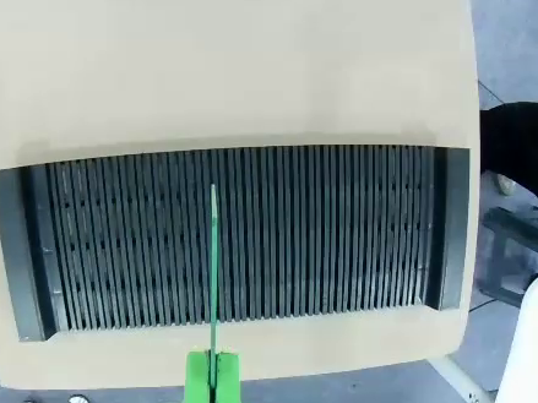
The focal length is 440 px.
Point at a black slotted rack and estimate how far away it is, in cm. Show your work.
Location: (341, 237)
Edge pixels: (229, 148), (242, 321)
Size in the image = √((242 − 229)² + (321 − 148)²) = 173 px
Real size ≈ 17.7 cm
Distance = focal length × real size ÷ size in the image = 440 × 17.7 ÷ 173 = 45.0 cm
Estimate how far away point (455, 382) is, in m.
0.779
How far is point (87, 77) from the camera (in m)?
0.405
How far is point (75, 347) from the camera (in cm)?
48.0
